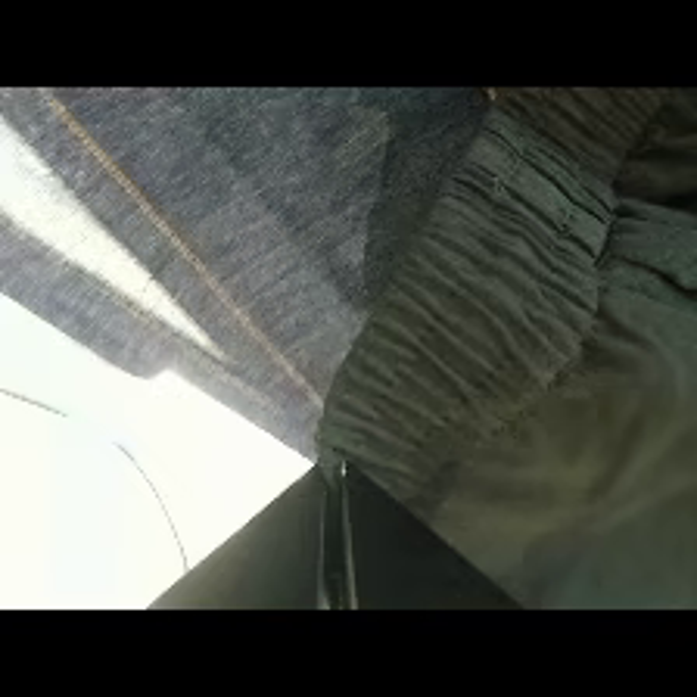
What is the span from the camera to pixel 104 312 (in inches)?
10.30

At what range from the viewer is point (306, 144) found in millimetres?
245

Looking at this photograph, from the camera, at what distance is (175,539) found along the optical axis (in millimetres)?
329

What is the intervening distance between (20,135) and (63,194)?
0.071 feet

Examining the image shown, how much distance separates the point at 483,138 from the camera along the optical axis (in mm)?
263

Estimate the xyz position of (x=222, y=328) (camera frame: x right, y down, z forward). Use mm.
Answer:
(-38, -12, 278)

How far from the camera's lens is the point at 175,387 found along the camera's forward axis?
286 mm

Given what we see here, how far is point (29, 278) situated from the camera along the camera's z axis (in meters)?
0.249

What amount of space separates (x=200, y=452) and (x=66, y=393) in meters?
0.059

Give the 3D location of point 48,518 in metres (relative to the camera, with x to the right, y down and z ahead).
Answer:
(-0.114, 0.065, 0.309)

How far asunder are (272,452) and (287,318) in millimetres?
64

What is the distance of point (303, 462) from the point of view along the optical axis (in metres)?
0.323

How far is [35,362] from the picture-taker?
26.8 centimetres

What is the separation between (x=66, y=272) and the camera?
0.820 feet

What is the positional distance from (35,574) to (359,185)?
0.708 ft

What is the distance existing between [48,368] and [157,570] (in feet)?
0.380

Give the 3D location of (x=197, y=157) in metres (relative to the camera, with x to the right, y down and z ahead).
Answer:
(-0.040, -0.065, 0.236)

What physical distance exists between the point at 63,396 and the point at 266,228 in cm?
9.9
